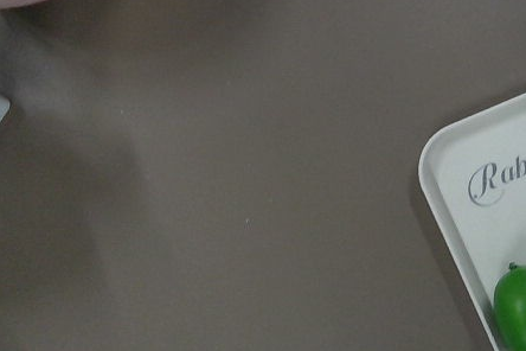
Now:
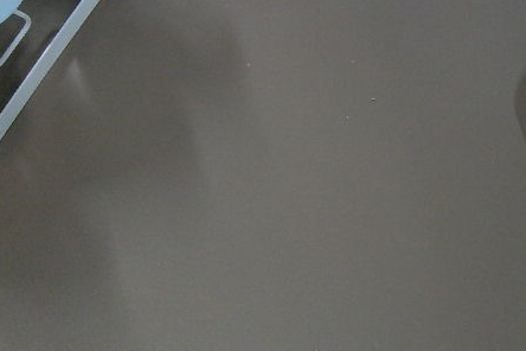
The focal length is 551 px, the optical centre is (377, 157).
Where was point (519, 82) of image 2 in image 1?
[411, 174]
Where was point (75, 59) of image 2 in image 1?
out of view
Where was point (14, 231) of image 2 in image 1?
out of view
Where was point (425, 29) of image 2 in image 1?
[318, 129]
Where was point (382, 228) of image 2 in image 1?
[288, 330]
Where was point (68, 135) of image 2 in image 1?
out of view
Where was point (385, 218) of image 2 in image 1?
[291, 320]
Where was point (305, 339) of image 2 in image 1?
out of view
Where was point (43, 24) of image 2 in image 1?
out of view
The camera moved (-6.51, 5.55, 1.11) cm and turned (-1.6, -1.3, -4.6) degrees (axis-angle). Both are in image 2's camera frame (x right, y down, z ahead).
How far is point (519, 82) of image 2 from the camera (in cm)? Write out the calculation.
Match in image 1: (411, 174)
Lens distortion: small
Corrected for the turn = (411, 174) rotated by (1.6, 1.3, 4.6) degrees = (423, 162)
Shift in x = 423 − 519 = -96 px
Pixels from centre = 423 − 377 = 46 px
Depth = (focal length × move right − pixels from centre × move ahead) ÷ shift = (551 × (-6.51) − 46 × 1.11) ÷ (-96) = (-3587.01 − 51.06) ÷ (-96) = -3638.07 ÷ (-96) = 37.9 cm
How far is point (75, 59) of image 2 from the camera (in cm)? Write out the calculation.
Match in image 1: out of view, so can't triangulate
Depth by eye ≈ 38.9 cm
